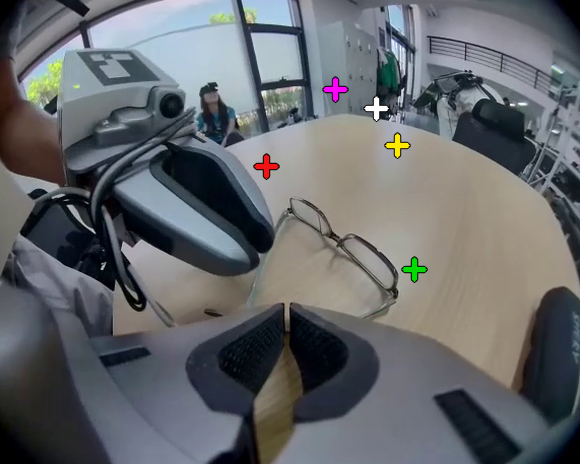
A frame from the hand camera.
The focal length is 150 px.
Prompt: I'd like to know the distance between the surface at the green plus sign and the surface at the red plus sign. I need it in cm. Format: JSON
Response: {"estimate_cm": 30.8}

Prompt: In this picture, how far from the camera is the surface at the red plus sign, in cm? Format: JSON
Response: {"estimate_cm": 30.9}

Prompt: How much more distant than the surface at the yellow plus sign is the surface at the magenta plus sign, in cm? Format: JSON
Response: {"estimate_cm": 130.4}

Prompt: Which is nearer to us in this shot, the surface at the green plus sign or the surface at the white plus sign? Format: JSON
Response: {"estimate": "surface at the green plus sign"}

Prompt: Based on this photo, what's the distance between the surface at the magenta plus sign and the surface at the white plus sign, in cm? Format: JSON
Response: {"estimate_cm": 140.1}

